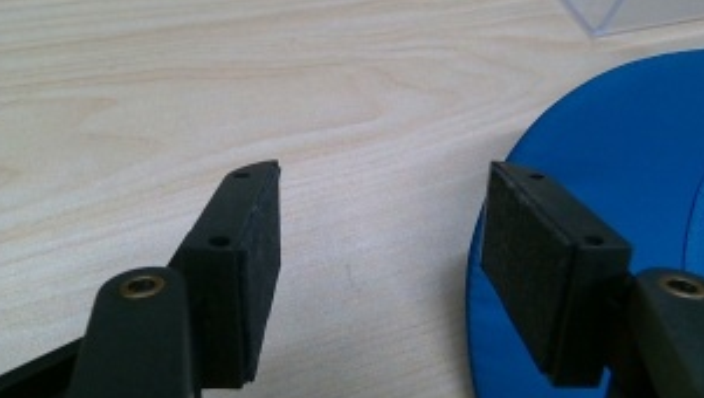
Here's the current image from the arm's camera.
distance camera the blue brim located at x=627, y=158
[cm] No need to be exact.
It's about 14 cm away.
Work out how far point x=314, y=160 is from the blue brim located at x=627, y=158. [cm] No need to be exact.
Around 9 cm.
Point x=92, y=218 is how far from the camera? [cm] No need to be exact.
The camera is 14 cm from point x=92, y=218.
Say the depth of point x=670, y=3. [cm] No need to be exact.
Estimated at 21 cm.
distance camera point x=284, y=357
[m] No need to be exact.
Approximately 0.13 m.
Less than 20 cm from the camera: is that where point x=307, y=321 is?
yes
